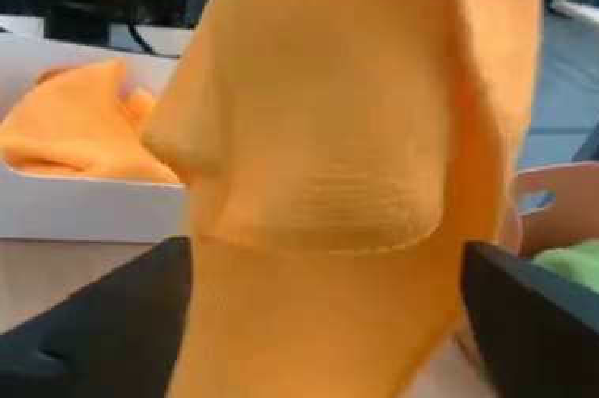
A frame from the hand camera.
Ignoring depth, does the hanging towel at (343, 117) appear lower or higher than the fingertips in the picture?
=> Higher.
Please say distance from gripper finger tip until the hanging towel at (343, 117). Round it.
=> 3 cm.
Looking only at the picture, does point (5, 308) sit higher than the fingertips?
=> No.
